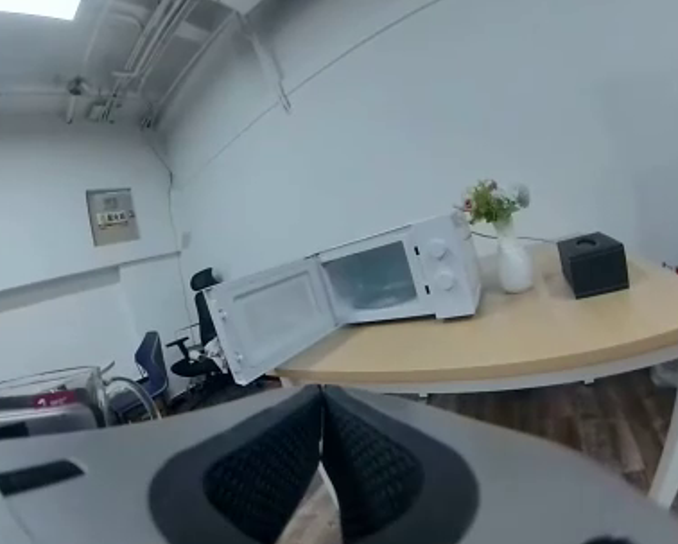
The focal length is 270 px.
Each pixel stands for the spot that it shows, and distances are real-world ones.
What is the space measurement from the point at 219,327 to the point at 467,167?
135.0cm

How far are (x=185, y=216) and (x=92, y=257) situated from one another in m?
1.046

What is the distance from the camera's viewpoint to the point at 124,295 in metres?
2.236

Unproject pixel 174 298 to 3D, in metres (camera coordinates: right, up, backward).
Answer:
(-1.774, -0.312, -2.648)

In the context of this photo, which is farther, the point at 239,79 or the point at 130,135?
the point at 130,135

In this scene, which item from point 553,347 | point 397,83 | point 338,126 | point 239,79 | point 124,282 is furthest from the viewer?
point 124,282

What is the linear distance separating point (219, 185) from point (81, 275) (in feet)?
5.241

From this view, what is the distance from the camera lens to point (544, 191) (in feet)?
3.692

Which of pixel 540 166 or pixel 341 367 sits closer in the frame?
pixel 341 367

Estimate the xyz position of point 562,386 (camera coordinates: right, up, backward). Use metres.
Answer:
(1.197, -0.627, -1.185)

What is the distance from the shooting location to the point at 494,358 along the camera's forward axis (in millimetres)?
442

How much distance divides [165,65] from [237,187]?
5.289 ft

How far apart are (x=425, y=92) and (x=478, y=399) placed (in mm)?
1732

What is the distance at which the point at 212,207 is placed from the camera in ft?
7.790

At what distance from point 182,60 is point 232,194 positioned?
1.594m

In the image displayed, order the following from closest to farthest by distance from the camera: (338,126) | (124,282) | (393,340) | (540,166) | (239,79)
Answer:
1. (393,340)
2. (540,166)
3. (338,126)
4. (239,79)
5. (124,282)

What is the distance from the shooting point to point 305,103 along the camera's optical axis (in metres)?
1.653

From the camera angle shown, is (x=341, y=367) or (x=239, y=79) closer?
(x=341, y=367)

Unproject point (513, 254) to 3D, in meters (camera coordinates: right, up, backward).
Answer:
(0.474, 0.043, -0.669)

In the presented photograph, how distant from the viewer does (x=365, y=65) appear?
139.3 centimetres

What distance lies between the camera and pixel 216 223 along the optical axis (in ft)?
7.835

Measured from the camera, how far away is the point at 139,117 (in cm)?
240.0

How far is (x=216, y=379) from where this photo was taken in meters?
2.563
